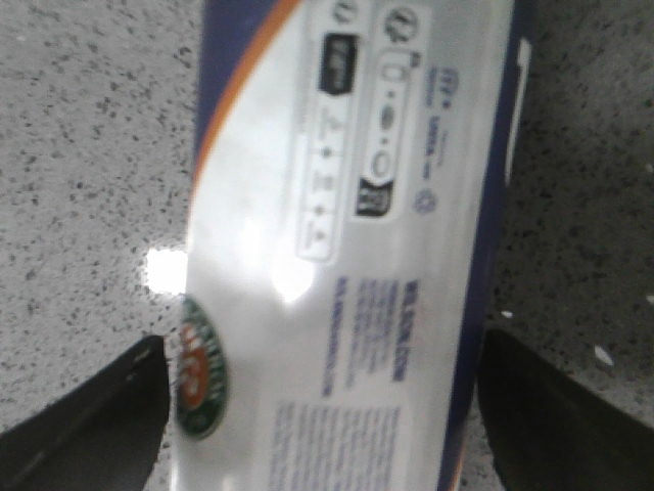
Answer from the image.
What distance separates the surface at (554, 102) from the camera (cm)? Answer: It's 15.1 cm away.
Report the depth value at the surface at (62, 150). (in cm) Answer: That's 17.9 cm.
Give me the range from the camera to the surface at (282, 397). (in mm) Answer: Estimated at 89 mm.
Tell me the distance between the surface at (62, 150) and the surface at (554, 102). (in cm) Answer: Roughly 16.3 cm.
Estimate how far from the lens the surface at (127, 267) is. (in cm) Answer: About 18.1 cm from the camera.
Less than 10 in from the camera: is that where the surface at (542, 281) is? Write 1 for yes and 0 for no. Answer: 1
